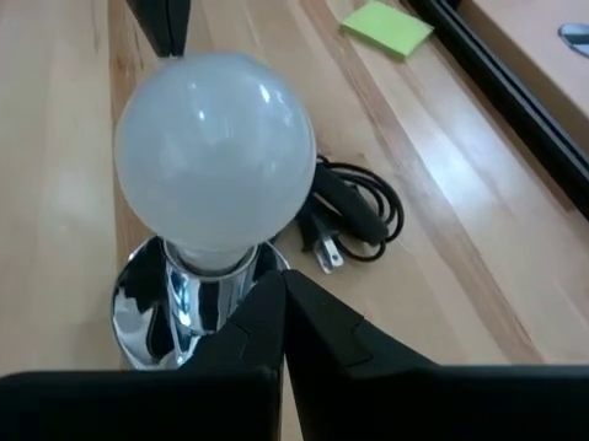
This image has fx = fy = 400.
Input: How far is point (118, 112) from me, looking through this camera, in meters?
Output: Roughly 0.289 meters.
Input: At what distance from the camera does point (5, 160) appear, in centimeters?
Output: Estimated at 24.5 centimeters.
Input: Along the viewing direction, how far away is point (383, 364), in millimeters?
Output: Point (383, 364) sits about 62 millimeters away.
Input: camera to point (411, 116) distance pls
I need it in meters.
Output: 0.351 meters or so.
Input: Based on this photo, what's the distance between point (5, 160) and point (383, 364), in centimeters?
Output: About 28.0 centimeters, straight-line.
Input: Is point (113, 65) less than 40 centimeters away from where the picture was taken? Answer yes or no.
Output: Yes.
